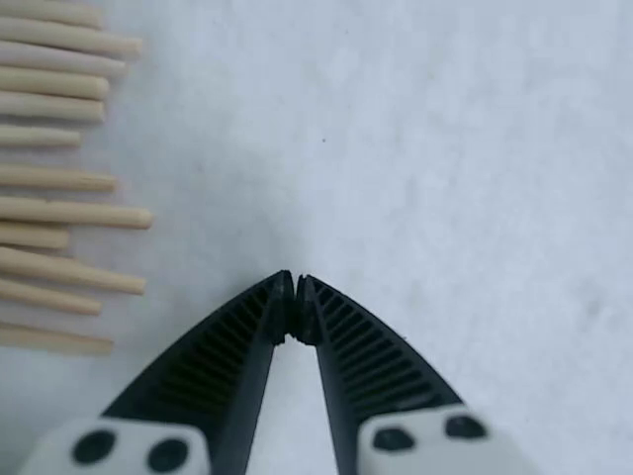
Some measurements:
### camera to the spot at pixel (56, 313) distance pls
Its depth is about 0.130 metres.

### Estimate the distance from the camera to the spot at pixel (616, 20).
Around 0.161 metres.

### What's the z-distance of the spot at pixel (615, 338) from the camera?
Somewhere near 0.175 metres.

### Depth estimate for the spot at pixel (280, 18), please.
0.136 metres from the camera.

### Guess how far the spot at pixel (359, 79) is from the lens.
0.143 metres or so.

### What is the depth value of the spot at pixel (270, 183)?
0.140 metres.

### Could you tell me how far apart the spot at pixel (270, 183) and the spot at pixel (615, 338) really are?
Best guess: 0.147 metres.

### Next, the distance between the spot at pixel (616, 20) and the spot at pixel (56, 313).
About 0.212 metres, straight-line.

